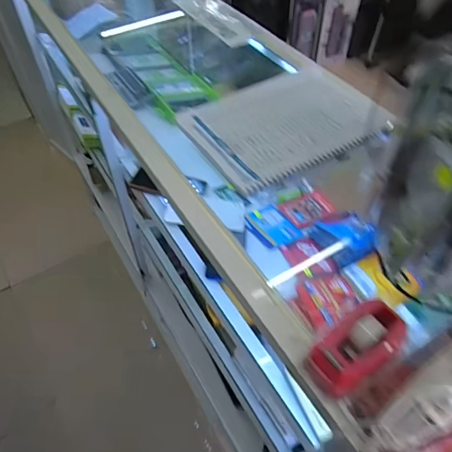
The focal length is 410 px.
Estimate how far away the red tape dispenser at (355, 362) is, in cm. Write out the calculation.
Edges: (315, 383), (395, 312)
Physical size ≈ 10.3 cm
Size in the image = √((395 − 315)² + (383 − 312)²) = 107 px
Distance = focal length × physical size / size in the image = 410 × 10.3 / 107 = 39.5 cm
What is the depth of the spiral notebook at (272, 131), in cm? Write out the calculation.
Edges: (176, 120), (393, 117)
Physical size ≈ 35.2 cm
Size in the image = √((393 − 176)² + (120 − 117)²) = 217 px
Distance = focal length × physical size / size in the image = 410 × 35.2 / 217 = 66.5 cm
